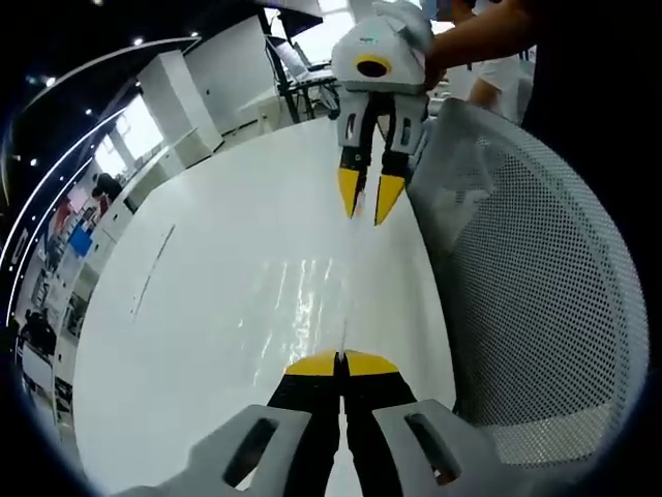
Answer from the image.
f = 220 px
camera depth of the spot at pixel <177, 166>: 2431 mm
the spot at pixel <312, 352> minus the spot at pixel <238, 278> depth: -92 mm
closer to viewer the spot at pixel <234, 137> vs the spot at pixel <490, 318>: The spot at pixel <490, 318>
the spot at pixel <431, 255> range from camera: 281 mm
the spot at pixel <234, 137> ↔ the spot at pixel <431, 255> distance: 4680 mm
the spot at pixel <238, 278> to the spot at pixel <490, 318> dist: 337 mm
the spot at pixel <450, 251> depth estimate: 246 mm
